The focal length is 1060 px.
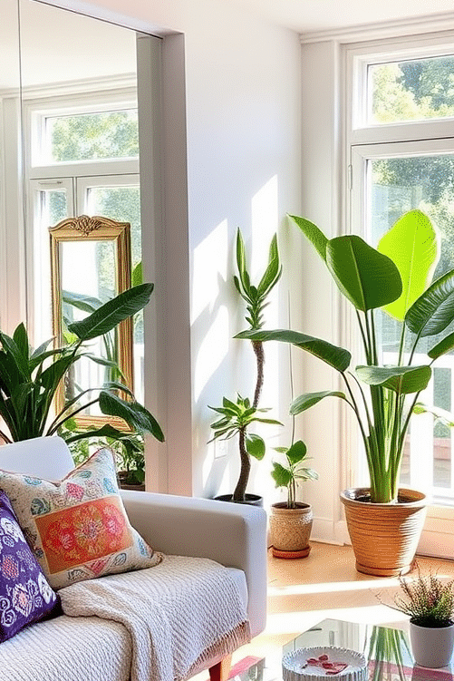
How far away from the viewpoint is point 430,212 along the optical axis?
5.13m

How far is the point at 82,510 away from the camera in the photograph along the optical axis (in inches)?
127

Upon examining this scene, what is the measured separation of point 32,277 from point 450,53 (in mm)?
2392

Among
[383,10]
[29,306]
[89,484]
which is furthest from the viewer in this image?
[383,10]

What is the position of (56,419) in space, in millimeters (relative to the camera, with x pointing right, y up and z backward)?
(-647, -301, -4062)

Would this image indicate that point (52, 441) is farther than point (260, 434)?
No

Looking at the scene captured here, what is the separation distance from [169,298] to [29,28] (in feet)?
4.14

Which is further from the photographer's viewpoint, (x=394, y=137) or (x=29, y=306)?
(x=394, y=137)

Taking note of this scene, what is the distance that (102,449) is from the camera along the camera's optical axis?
11.8 ft

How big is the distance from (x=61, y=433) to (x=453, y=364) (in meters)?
2.02

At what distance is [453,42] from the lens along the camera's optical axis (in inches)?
197

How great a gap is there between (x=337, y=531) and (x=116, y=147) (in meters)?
2.36

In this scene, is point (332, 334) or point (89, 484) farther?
point (332, 334)

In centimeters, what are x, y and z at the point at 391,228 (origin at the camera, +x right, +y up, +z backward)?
(80, 54, -510)

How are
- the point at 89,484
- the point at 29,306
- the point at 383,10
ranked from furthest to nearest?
the point at 383,10, the point at 29,306, the point at 89,484

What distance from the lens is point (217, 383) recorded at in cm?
477

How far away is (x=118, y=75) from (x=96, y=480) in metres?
1.75

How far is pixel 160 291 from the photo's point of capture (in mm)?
4576

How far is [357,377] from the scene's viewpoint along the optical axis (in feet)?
15.0

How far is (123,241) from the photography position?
4.34 meters

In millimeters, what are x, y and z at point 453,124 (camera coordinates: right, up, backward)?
(1077, 1024, -5004)

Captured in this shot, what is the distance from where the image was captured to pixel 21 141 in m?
3.88

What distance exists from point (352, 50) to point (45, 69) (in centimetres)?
192
